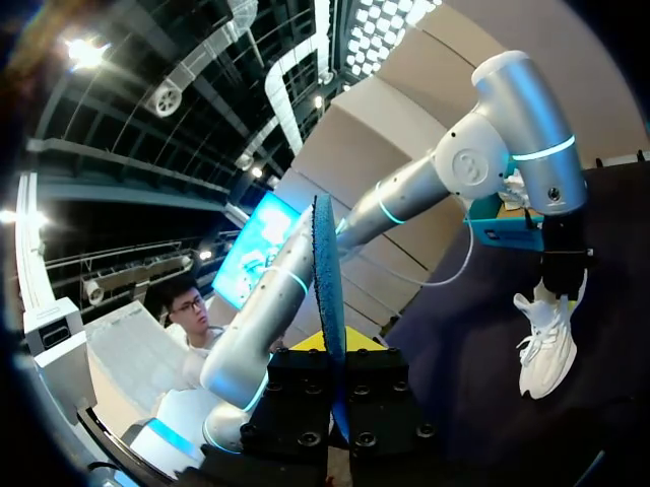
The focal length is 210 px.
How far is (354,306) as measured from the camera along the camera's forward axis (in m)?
2.065

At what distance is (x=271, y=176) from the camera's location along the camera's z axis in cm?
727.3

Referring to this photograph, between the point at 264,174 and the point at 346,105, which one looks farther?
the point at 264,174

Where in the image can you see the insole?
(325, 275)

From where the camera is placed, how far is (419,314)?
81.6 cm

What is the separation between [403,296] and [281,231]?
4.507 ft

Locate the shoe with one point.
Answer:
(548, 350)

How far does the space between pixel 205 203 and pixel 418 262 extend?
6529mm

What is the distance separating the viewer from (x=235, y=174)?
6579 mm

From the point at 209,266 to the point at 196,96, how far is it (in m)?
5.792

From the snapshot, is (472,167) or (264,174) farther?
(264,174)

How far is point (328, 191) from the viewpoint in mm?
1876

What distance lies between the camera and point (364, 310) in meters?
2.082

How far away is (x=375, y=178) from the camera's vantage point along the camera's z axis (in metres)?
1.725

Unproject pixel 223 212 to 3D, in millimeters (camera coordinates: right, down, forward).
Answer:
(-3957, -1280, 6529)

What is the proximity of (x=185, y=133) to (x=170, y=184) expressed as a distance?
160.9 centimetres

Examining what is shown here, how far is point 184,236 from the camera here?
574.5cm

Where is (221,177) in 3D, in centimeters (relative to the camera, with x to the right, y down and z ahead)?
(-407.2, -252.9, 633.7)

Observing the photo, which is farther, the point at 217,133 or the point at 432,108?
the point at 217,133
